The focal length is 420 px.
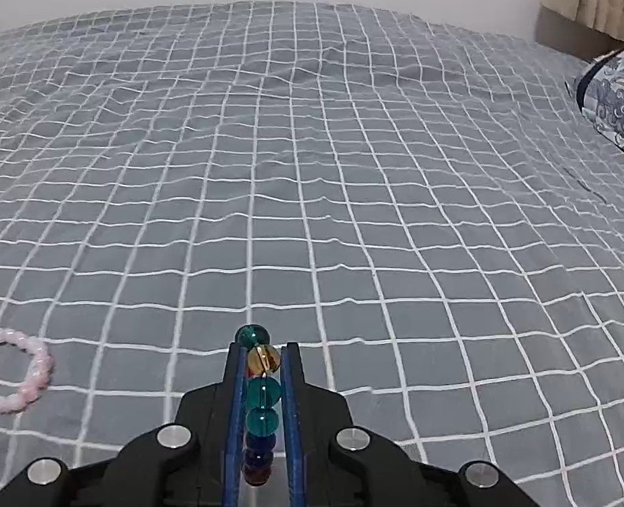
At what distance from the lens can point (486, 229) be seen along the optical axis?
15.48 inches

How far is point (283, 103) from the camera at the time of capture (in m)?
0.606

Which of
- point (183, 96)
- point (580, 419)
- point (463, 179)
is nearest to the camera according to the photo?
point (580, 419)

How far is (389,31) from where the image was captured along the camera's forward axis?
81.5 cm

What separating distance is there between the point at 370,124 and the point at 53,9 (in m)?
0.926

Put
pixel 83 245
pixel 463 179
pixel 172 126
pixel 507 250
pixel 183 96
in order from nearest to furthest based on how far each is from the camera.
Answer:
1. pixel 83 245
2. pixel 507 250
3. pixel 463 179
4. pixel 172 126
5. pixel 183 96

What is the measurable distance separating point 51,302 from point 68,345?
0.049m

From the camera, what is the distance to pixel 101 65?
2.243 ft

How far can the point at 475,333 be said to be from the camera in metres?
0.286

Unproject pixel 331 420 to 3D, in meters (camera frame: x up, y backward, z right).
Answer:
(-0.035, -0.082, 0.005)

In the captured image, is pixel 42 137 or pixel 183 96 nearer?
pixel 42 137

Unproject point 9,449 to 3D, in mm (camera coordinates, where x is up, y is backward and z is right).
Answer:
(-117, -178, -175)

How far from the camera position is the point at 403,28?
84.1cm

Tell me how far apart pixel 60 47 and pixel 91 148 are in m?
0.501

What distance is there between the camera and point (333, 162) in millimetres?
478

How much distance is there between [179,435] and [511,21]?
1259 mm

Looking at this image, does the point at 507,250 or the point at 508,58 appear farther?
the point at 508,58

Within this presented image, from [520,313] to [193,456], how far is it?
0.303 meters

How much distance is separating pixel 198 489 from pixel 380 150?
49.6 centimetres

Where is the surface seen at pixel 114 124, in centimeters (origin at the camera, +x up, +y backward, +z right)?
(18.8, -53.2, -28.1)

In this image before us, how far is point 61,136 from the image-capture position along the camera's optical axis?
50.2 cm

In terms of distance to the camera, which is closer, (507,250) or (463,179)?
(507,250)

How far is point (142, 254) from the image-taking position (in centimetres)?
32.3
